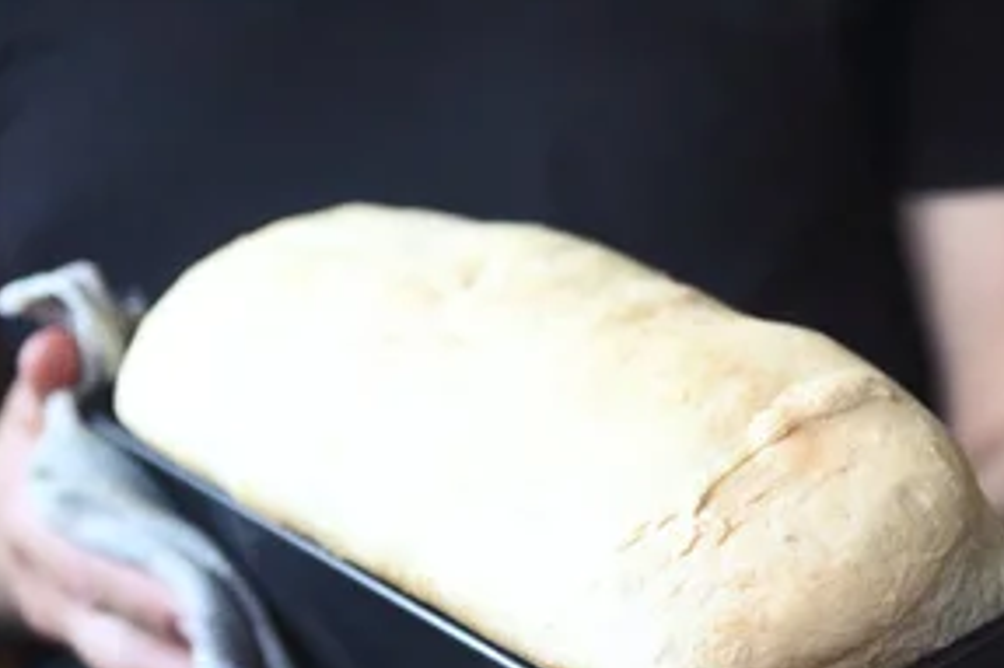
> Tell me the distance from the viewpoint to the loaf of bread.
87.6 centimeters
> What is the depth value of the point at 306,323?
96.2 centimeters
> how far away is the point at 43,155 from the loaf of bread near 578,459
32.7 centimeters
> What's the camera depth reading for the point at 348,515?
91.0 centimeters
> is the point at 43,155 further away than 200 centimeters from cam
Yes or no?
no
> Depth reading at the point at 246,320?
97.8 centimeters
